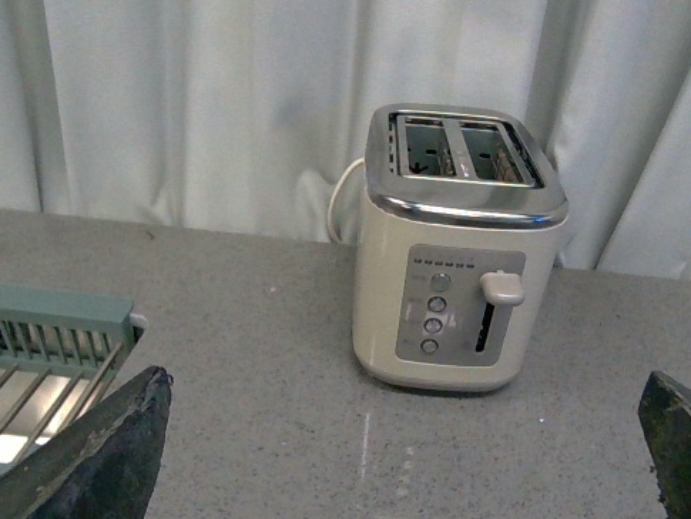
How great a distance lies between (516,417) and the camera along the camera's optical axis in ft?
1.543

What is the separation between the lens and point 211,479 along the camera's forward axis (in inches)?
15.77

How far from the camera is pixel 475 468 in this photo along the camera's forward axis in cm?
42.3

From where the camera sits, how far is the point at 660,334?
0.584 meters

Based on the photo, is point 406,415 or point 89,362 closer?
point 406,415

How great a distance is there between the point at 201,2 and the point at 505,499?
0.529m

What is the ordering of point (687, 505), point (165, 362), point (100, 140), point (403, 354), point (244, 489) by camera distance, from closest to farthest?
point (687, 505)
point (244, 489)
point (403, 354)
point (165, 362)
point (100, 140)

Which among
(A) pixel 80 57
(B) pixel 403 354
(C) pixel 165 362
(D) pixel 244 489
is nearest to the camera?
(D) pixel 244 489

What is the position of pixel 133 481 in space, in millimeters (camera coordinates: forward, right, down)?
(83, -32, 33)

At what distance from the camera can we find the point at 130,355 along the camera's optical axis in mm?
513

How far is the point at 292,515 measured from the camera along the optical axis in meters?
0.380

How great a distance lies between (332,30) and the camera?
587mm

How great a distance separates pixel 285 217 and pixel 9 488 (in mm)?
629

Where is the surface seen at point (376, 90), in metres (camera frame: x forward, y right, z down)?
(0.602, 0.033, -0.176)

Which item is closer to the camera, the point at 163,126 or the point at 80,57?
the point at 80,57

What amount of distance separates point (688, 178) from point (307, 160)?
0.412 metres

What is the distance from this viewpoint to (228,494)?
1.284ft

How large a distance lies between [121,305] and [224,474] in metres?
0.229

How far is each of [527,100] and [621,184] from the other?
152 millimetres

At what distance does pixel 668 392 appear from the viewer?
9.0cm

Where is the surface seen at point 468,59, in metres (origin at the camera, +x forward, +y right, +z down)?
(0.577, 0.123, -0.200)

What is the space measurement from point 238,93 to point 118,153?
0.165 m

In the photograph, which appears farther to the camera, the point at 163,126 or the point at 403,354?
the point at 163,126
